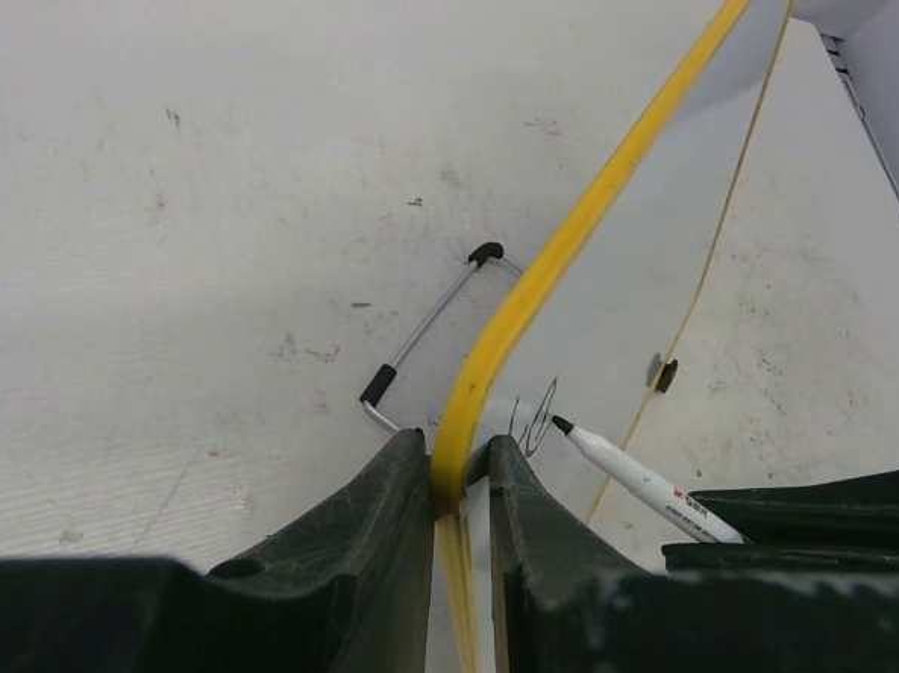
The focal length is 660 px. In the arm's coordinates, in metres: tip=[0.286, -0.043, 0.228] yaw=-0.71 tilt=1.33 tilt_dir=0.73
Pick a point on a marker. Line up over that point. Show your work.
Marker: at (642, 481)
Going straight down, the gripper lands at: (457, 446)
Gap right in the picture: about 0.072 m
Gap up in the picture: about 0.005 m (measured in the arm's xy plane; from this camera angle, the point appears below the landing spot)
Picture right, in the arm's axes = (cos(yaw), sin(yaw)) = (cos(-0.71), sin(-0.71)) = (0.758, -0.652)
Picture up, in the arm's axes = (-sin(yaw), cos(yaw)) = (0.652, 0.758)
Move = gap right * picture right + gap up * picture up = 0.072 * (0.758, -0.652) + 0.005 * (0.652, 0.758) = (0.058, -0.043) m
Target = tip + move = (0.286, -0.043) + (0.058, -0.043) = (0.344, -0.086) m
Distance to move = sqrt(0.058^2 + (-0.043)^2) = 0.072 m
Already lined up (within 0.02 m)? 0.072 >= 0.02, so no
